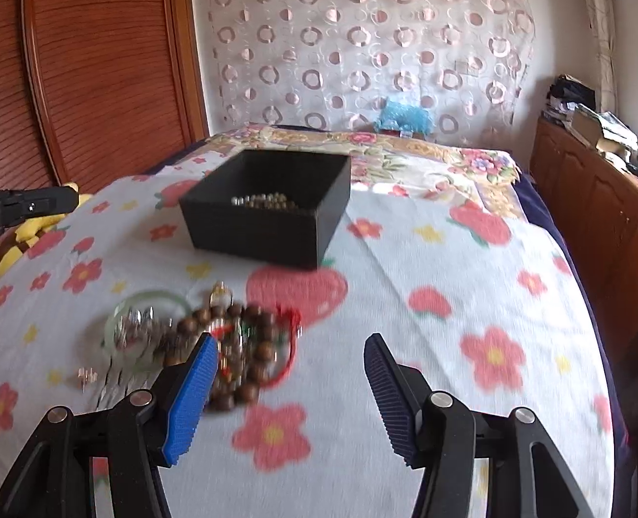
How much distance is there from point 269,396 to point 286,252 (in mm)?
117

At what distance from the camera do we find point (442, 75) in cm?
159.9

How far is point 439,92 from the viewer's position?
167.9cm

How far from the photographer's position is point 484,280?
23.7 centimetres

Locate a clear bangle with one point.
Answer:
(146,300)

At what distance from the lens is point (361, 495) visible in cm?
11.8

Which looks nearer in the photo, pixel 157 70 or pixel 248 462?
pixel 248 462

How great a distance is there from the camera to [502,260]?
0.26 m

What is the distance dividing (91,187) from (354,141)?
43.73 inches

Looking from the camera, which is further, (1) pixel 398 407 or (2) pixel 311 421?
(2) pixel 311 421

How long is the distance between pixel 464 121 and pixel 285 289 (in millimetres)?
2036

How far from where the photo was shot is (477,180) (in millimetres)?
1046

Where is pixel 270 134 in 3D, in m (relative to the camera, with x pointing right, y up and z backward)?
(-0.227, 0.610, -1.369)

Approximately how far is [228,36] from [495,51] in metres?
1.85

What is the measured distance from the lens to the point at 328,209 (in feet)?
0.80

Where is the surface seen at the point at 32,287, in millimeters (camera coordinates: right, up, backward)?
(-333, -31, -231)

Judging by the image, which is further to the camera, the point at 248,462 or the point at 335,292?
the point at 335,292

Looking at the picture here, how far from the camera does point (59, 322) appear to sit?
0.20m
